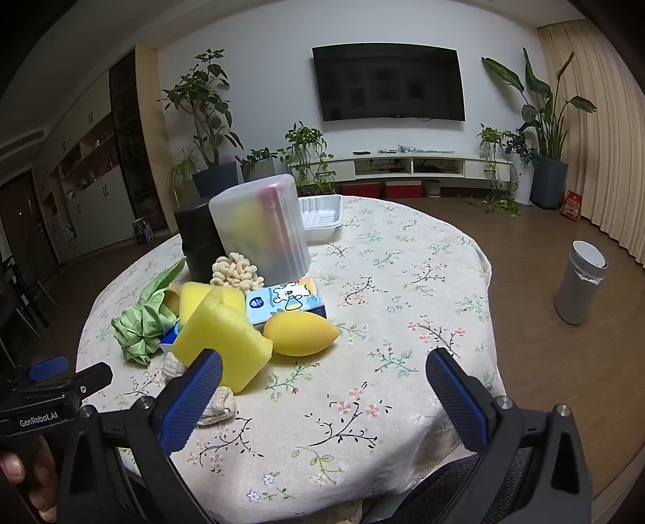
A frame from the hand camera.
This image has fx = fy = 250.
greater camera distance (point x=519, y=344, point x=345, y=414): point x=519, y=344
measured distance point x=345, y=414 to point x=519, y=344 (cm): 85.7
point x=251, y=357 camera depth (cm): 16.7
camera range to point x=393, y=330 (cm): 22.1
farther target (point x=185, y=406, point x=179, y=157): point x=179, y=157
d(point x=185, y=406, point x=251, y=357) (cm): 9.9
